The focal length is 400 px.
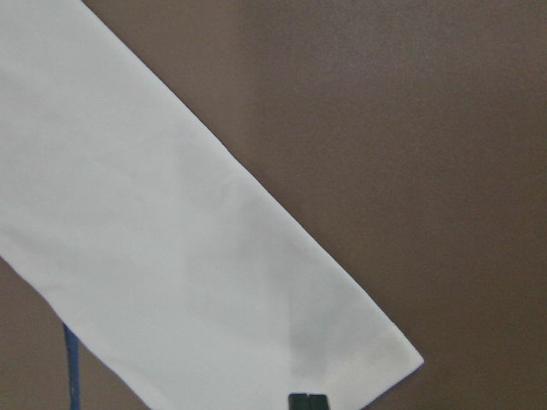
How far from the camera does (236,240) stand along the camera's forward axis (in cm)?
19.3

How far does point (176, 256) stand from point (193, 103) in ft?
0.254

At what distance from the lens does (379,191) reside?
0.588 feet

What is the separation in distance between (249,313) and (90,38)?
0.166 meters

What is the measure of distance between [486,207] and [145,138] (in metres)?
0.165

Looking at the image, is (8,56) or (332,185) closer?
(332,185)

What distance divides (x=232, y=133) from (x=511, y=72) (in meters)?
0.126

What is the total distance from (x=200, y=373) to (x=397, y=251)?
11.3 cm

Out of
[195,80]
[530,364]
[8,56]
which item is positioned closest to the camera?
[530,364]

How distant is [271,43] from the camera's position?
0.190 m

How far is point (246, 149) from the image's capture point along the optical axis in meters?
0.193

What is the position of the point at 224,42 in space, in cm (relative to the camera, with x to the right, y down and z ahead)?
(-2.5, -8.0, 19.5)

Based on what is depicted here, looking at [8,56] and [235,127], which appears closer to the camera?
[235,127]

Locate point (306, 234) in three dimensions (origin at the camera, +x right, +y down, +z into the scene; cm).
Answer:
(1.5, 1.4, 18.6)

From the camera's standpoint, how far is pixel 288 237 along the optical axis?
0.188m

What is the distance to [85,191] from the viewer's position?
21.1 centimetres

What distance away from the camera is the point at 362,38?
0.180 metres

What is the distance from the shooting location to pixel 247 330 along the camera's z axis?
192 mm

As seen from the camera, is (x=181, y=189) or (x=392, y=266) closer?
(x=392, y=266)

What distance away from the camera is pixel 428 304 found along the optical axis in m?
0.175

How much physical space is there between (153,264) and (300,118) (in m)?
0.104

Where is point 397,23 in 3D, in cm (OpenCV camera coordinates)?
(5.5, -8.1, 17.7)

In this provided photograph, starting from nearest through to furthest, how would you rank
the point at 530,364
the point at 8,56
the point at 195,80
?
1. the point at 530,364
2. the point at 195,80
3. the point at 8,56
